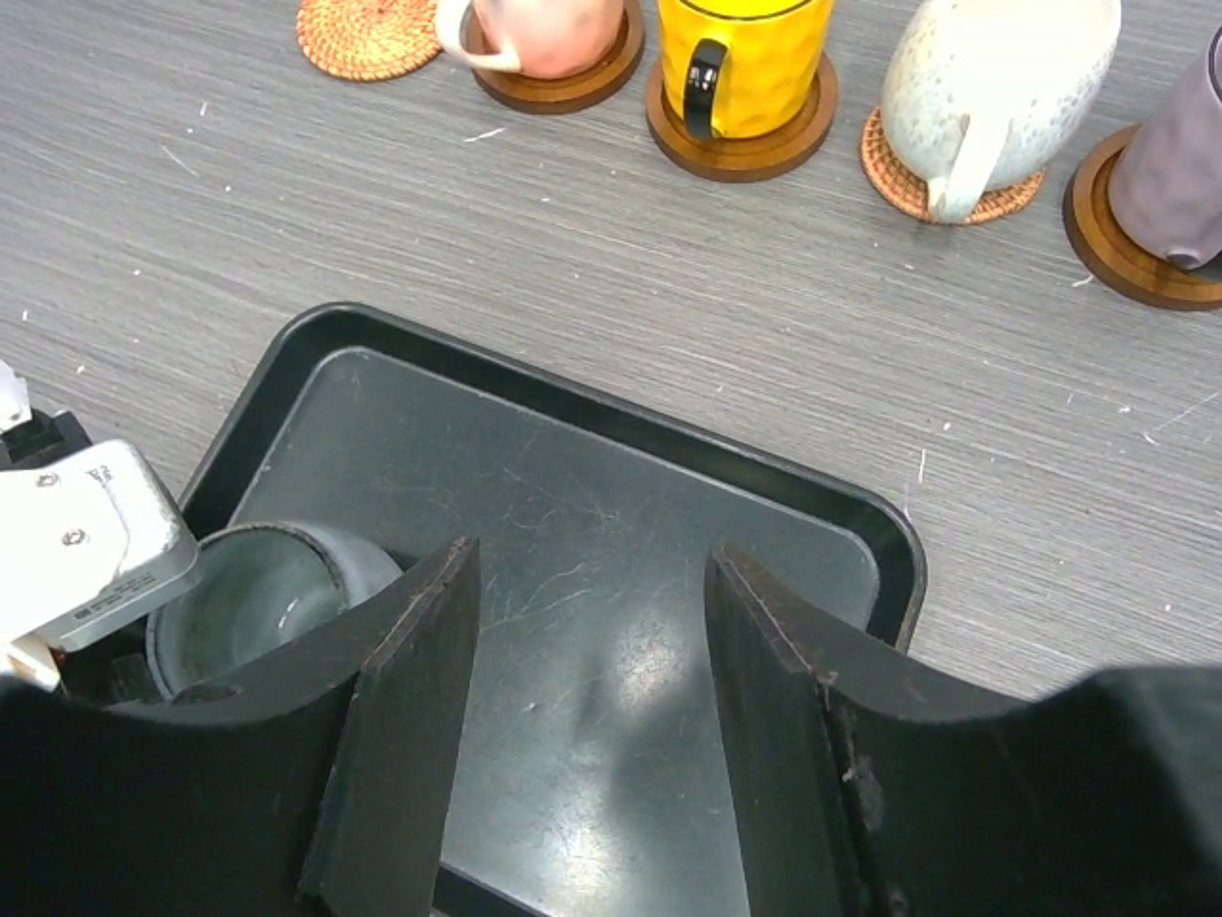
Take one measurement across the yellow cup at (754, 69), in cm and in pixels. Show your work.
Real size ≈ 7.7 cm
Opposite edges: (663, 69), (814, 69)
Size in pixels = 814 - 663 = 151 px
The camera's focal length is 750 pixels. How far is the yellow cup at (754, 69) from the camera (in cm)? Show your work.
Depth = focal length × real size / size in pixels = 750 × 7.7 / 151 = 38.2 cm
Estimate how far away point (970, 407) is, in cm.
37.2
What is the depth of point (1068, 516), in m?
0.35
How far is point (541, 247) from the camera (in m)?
0.42
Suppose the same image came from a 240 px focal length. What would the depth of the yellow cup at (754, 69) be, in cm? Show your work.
Depth = focal length × real size / size in pixels = 240 × 7.7 / 151 = 12.2 cm
